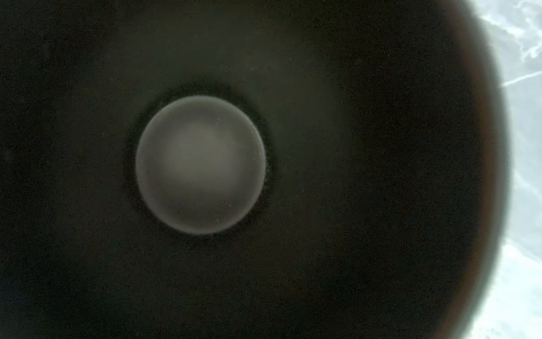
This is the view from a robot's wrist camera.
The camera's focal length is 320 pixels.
(1) Judging by depth only, is the spot at (404, 34) nearer to the viewer than the black cup located at (200, 165)?
(A) Yes
(B) No
Solution: A
(2) Judging by depth only, is the spot at (178, 144) nearer to the viewer than the spot at (467, 141)?
(A) No
(B) Yes
Solution: A
(3) Judging by depth only, is the spot at (208, 220) nearer to the viewer than the spot at (425, 37)?
(A) No
(B) Yes
Solution: A
(4) Judging by depth only, is the spot at (400, 43) nearer to the viewer than the spot at (528, 215)?
(A) Yes
(B) No
Solution: A
(5) Taking depth into account, what's the distance between the spot at (528, 215) and the spot at (400, 43)?
(A) 39 cm
(B) 25 cm
(C) 16 cm
Solution: C
